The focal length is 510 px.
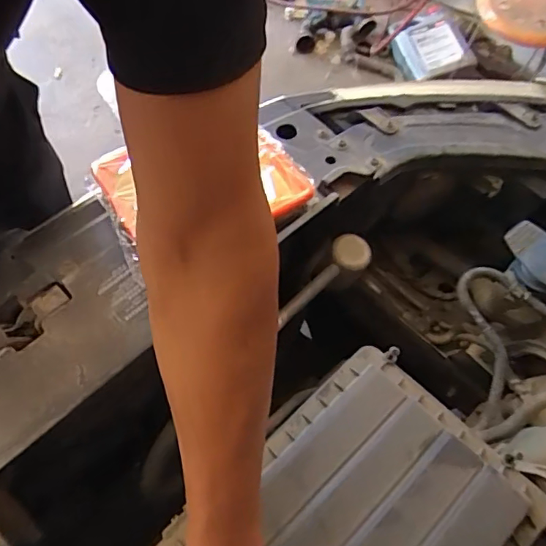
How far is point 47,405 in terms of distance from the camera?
19.01 inches

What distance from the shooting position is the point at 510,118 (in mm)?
690

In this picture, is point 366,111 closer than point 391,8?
Yes

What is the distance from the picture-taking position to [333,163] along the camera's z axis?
2.176 feet

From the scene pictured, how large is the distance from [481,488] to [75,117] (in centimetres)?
146.4

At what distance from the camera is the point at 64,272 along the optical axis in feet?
1.892

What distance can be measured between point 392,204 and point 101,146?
3.669 ft

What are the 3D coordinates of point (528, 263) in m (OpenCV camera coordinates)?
(0.292, -0.010, 0.610)

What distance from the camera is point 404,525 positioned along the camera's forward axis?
1.374ft

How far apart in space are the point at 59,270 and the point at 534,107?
63.8 centimetres

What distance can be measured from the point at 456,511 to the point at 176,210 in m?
0.346

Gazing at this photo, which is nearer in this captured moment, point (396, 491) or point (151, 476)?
point (396, 491)

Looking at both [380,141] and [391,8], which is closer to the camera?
[380,141]

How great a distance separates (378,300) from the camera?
2.779 feet

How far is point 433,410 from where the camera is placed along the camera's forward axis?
1.598 feet

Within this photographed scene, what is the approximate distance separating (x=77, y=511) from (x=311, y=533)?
49.1 centimetres

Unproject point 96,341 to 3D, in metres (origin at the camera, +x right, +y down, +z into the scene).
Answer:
(-0.189, 0.073, 0.530)

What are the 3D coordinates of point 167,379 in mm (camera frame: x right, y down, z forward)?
(-70, 71, 331)

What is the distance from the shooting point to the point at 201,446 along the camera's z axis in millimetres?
327

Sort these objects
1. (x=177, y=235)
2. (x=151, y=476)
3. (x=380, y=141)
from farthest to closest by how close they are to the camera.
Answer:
(x=380, y=141), (x=151, y=476), (x=177, y=235)

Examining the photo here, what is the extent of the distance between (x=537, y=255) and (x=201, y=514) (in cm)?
48.5

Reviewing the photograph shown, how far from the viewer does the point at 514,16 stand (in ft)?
4.583

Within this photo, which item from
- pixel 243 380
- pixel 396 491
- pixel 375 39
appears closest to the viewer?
pixel 243 380
